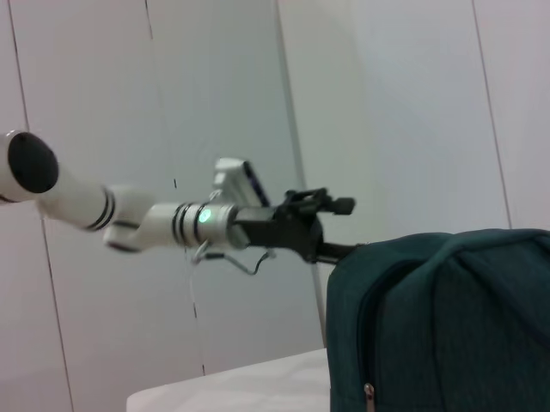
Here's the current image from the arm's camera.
Query: Between the surface at x=302, y=136 and the surface at x=287, y=148, what's the distance? Report lengths in meters.
Result: That's roughly 0.07 m.
Query: Can you measure the surface at x=213, y=146 to the surface at x=192, y=139? Report lengths in meters.
Result: Close to 0.06 m.
Query: What's the length of the vector from the surface at x=185, y=334 to the surface at x=3, y=27? Report lengths in meters.
Result: 0.97 m
Query: how far away is the surface at x=213, y=146 from the camera in this shot
Report lengths in meters.
Result: The surface at x=213, y=146 sits about 1.47 m away.
Query: Where along the depth axis is the surface at x=192, y=139, counting from the camera? Report lengths in meters.
Result: About 1.46 m.
Query: Has the surface at x=130, y=135 got more than 1 m of space between it and the camera?
Result: yep
